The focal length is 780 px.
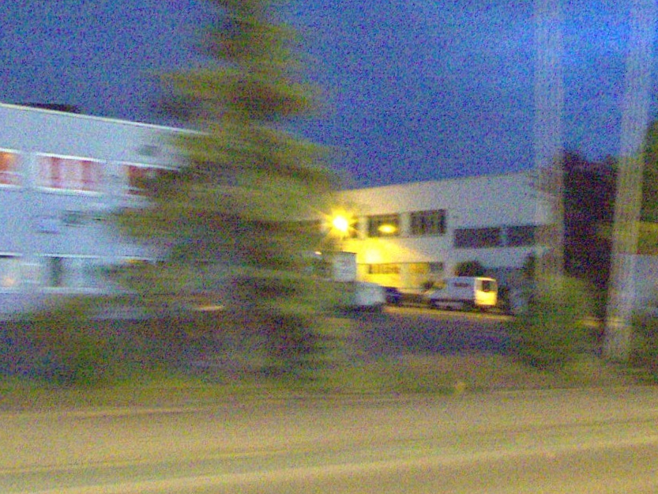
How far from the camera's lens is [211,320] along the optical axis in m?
9.76

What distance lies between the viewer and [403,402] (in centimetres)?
1054

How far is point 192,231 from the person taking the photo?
986 centimetres

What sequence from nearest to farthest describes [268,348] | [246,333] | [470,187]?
[246,333], [268,348], [470,187]

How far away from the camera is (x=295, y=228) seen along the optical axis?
33.6 feet

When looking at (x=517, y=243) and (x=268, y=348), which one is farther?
(x=517, y=243)

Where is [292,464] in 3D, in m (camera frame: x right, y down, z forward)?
(-0.34, 2.01, 7.47)

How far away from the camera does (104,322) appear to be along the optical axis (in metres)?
9.80

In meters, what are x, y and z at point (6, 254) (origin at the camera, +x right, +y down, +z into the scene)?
(-10.06, 0.33, 26.43)

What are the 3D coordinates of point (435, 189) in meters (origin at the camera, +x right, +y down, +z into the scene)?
(8.86, -4.56, 63.96)

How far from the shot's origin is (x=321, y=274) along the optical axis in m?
10.7

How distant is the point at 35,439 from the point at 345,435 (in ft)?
9.99

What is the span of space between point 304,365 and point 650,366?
21.0 feet

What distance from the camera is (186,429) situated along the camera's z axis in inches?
334

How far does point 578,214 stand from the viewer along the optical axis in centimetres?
2725

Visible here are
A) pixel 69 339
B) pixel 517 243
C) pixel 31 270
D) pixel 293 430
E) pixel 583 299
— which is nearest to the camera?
pixel 293 430

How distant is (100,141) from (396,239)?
136ft

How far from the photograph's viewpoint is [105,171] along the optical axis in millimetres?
28167

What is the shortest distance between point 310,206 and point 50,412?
3.73 meters

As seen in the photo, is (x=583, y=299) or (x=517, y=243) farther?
(x=517, y=243)

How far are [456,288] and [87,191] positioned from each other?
102 feet

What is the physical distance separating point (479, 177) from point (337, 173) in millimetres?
51203

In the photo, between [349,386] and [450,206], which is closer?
[349,386]
